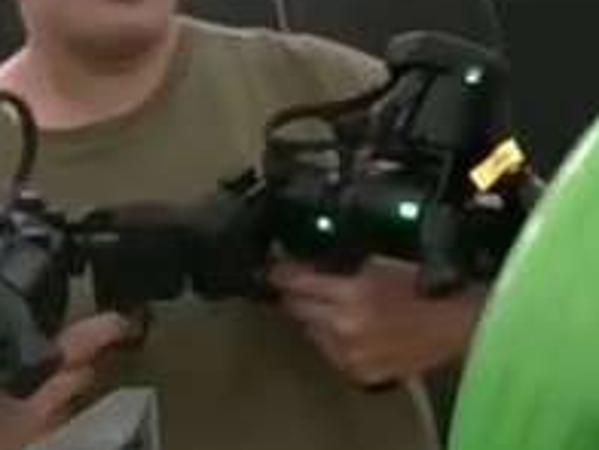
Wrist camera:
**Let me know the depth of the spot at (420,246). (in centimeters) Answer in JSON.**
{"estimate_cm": 55.9}

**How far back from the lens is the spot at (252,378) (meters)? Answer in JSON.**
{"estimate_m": 0.672}

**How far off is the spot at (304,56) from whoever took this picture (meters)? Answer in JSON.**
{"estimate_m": 0.779}

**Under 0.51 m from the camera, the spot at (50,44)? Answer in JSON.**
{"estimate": false}

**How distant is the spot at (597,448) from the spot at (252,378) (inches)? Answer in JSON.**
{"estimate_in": 23.0}

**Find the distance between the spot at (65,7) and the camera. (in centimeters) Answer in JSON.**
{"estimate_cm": 71.0}

